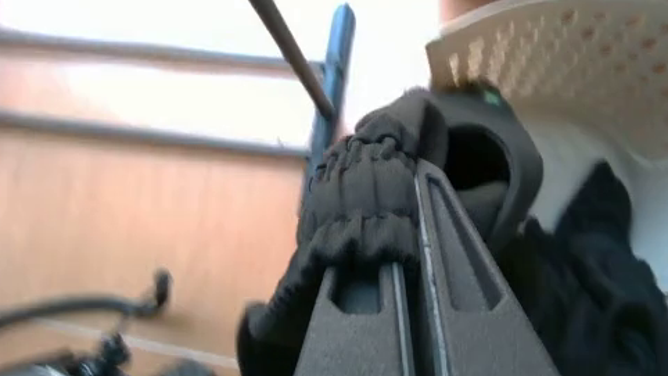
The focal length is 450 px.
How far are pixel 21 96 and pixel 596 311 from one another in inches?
42.45

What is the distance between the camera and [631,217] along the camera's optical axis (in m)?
0.725

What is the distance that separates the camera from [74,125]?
92.1 centimetres

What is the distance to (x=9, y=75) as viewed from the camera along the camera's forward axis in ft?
3.162

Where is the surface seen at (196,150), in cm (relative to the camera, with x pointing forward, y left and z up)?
(88.1, 26.2, 7.1)

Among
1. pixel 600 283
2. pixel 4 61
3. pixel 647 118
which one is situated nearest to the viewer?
pixel 600 283

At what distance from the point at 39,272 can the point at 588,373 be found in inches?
36.18

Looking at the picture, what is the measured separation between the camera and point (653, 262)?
63.2 centimetres

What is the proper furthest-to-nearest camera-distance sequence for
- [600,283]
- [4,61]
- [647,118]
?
[4,61]
[647,118]
[600,283]

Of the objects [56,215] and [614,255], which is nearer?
[614,255]

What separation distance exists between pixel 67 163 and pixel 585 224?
95.9 cm

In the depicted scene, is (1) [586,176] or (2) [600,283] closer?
(2) [600,283]

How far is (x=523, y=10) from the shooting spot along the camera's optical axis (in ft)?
1.656

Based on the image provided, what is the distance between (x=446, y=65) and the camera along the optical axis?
0.523 metres

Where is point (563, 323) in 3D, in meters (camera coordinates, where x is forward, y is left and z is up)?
(0.432, -0.229, -0.135)

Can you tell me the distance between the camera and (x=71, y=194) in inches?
35.36

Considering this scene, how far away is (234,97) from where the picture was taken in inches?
34.99

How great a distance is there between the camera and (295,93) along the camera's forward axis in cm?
87.2

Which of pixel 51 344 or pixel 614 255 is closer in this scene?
pixel 614 255

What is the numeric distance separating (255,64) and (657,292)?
74.9cm

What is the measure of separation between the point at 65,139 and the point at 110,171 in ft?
0.390

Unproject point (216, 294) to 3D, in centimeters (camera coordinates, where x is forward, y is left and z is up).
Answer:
(82.7, 21.0, -19.3)

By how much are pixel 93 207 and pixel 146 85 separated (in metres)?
0.257
